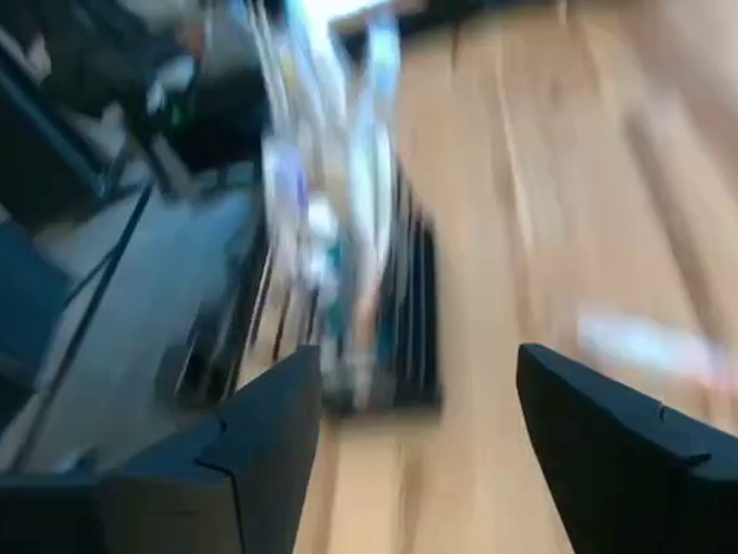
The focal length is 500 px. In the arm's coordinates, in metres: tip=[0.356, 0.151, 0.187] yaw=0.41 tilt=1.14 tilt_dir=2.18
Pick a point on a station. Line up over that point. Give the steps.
Station: pixel (357, 308)
Going straight down, the gripper lands: below the picture
Offset right in the picture ≈ -0.058 m
Offset up in the picture ≈ 0.092 m
Picture right, in the arm's axes = (cos(yaw), sin(yaw)) = (cos(0.41), sin(0.41)) = (0.917, 0.399)
Picture up, in the arm's axes = (-sin(yaw), cos(yaw)) = (-0.399, 0.917)
Move = offset right × picture right + offset up × picture up = -0.058 × (0.917, 0.399) + 0.092 × (-0.399, 0.917) = (-0.090, 0.061) m
New position = tip + move = (0.356, 0.151) + (-0.090, 0.061) = (0.266, 0.212) m
Distance to move = √((-0.090)² + 0.061²) = 0.109 m
Lined up before the move (within 0.02 m)? 0.109 ≥ 0.02, so no
